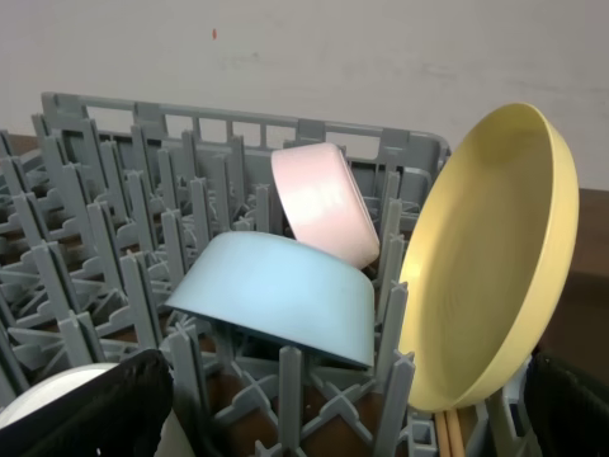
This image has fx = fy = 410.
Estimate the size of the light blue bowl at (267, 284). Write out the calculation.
Actual size ≈ 9.7 cm
Edge pixels: (196, 262), (374, 319)
Apparent size = √((374 - 196)² + (319 - 262)²) = 187 px
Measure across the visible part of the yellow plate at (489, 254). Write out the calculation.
Actual size ≈ 16.1 cm
Edge pixels: (437, 410), (537, 110)
Apparent size = √((537 - 437)² + (410 - 110)²) = 316 px
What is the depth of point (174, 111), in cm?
47.7
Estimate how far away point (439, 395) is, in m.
0.226
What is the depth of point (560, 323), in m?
0.356
